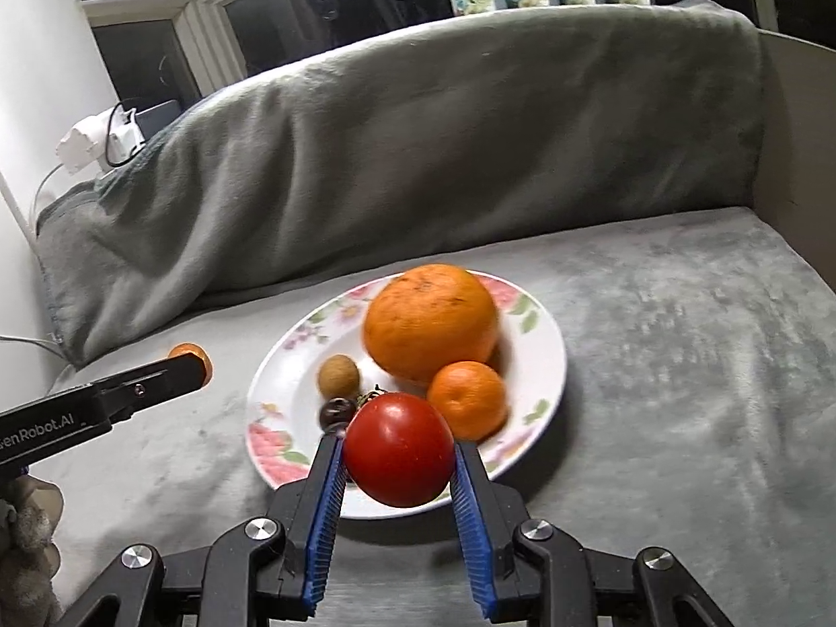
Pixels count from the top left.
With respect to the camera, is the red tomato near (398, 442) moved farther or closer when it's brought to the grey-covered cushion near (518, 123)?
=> farther
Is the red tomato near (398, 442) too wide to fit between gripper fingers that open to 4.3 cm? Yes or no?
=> no
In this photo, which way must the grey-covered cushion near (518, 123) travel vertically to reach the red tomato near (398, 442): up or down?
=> down
